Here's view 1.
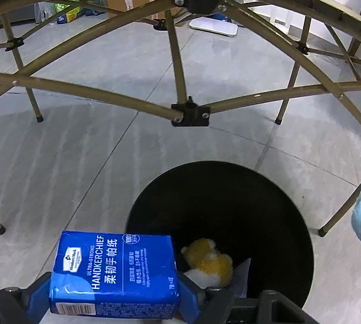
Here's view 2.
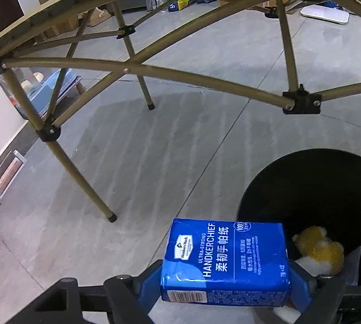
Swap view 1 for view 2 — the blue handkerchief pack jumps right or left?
Right
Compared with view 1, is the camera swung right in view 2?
No
